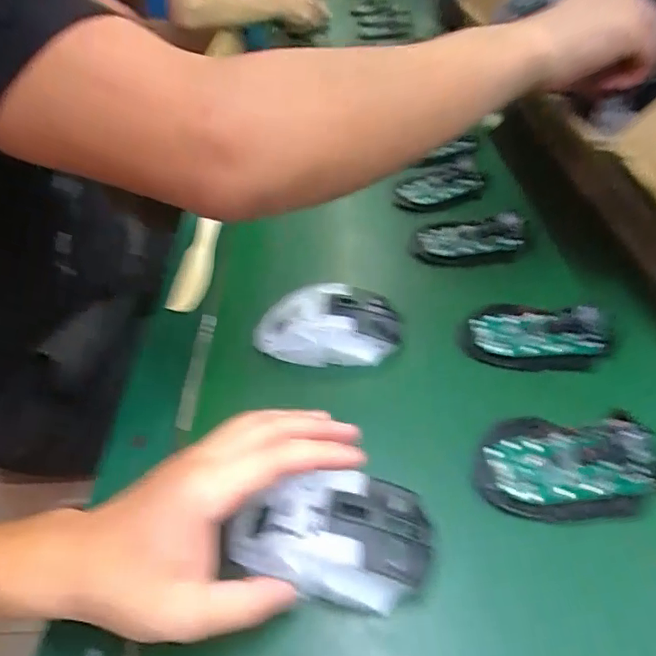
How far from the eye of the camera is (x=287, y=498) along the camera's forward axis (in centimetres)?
30.5

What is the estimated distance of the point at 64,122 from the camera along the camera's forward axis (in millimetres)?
309

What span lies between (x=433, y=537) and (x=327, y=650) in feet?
0.264

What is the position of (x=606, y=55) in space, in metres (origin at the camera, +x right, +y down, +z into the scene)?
(0.203, -0.198, 0.386)

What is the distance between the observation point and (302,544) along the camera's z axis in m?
0.284

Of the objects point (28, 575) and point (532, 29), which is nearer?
point (28, 575)

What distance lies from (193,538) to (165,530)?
13mm

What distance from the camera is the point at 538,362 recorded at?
1.326 feet

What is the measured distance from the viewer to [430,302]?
1.629 ft

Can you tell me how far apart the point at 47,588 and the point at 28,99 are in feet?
0.849

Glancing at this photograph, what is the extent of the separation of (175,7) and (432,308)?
817 millimetres

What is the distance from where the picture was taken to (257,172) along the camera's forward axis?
303 mm

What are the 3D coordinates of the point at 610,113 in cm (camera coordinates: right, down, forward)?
(21.2, -16.1, 39.8)

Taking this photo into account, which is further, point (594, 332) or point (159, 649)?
point (594, 332)

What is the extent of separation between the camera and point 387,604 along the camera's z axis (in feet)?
0.926

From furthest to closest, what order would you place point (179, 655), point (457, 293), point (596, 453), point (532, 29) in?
point (457, 293) → point (532, 29) → point (596, 453) → point (179, 655)

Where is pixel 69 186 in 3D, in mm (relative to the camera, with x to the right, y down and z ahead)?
(-252, -138, 517)

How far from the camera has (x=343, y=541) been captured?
0.281m

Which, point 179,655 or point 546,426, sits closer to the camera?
point 179,655

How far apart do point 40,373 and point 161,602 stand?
16.26 inches

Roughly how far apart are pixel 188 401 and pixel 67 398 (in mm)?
222

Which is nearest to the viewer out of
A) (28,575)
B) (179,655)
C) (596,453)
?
(28,575)

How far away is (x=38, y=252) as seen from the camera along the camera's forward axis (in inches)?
20.55
